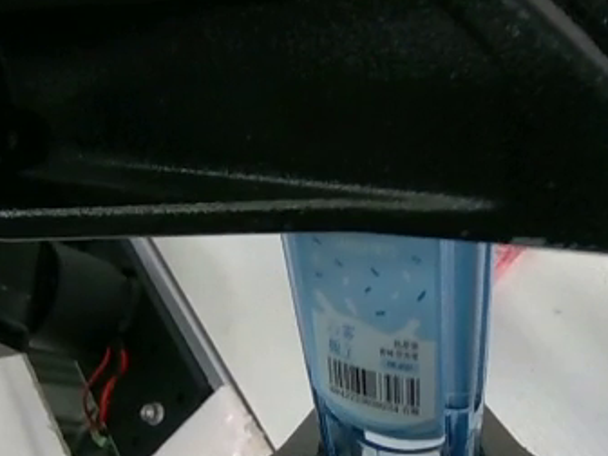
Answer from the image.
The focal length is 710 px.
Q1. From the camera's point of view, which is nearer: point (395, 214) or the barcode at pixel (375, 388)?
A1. point (395, 214)

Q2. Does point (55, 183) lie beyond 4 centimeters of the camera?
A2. Yes

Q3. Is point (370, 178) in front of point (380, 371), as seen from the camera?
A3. Yes

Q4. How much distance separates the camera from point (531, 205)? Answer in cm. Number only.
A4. 6.1

